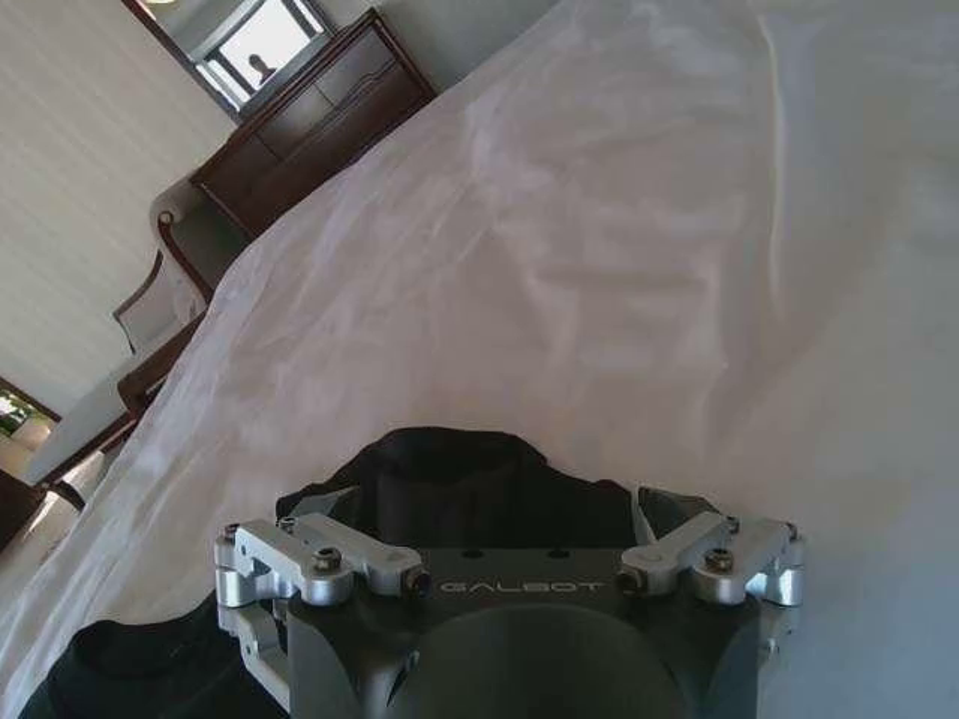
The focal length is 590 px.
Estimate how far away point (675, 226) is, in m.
0.337
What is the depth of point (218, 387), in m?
0.658
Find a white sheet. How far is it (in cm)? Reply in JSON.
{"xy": [654, 250], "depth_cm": 33.5}
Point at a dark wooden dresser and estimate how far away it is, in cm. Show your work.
Pixel: (361, 86)
Opposite edges: (214, 202), (404, 50)
Span in pixels = √((404 − 214)² + (202 − 50)²) = 243 px
Actual span ≈ 113.2 cm
Distance from the camera = focal length × actual span / span in pixels = 590 × 113.2 / 243 = 274.8 cm
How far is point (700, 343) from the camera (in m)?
0.265
